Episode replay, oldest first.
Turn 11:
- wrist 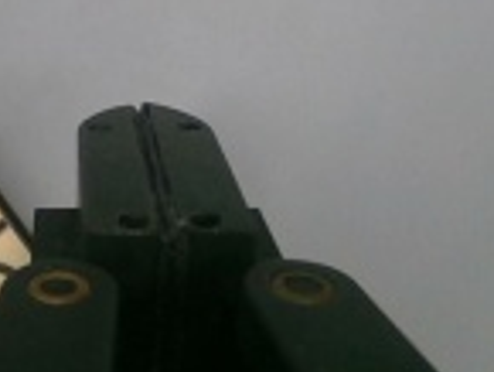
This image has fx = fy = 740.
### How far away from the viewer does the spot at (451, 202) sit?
Roughly 14.6 cm

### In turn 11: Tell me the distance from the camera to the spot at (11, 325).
Roughly 6.6 cm

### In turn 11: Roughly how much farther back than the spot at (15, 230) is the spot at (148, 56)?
Roughly 2.1 cm

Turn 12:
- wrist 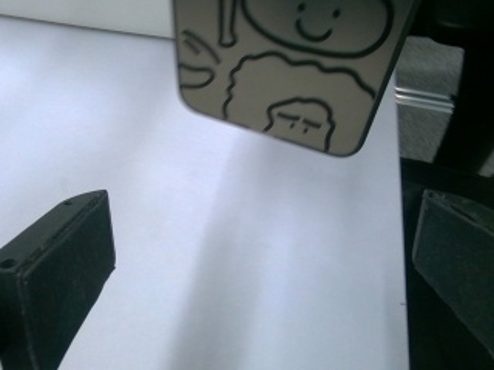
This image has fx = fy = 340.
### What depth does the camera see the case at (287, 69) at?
Roughly 11.6 cm

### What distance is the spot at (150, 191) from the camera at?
Roughly 19.3 cm

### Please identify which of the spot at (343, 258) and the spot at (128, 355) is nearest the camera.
The spot at (128, 355)

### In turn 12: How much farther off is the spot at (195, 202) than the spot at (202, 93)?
Roughly 5.6 cm

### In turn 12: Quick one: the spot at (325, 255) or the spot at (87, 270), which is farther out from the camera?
The spot at (325, 255)

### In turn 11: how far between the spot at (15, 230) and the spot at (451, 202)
Roughly 7.8 cm

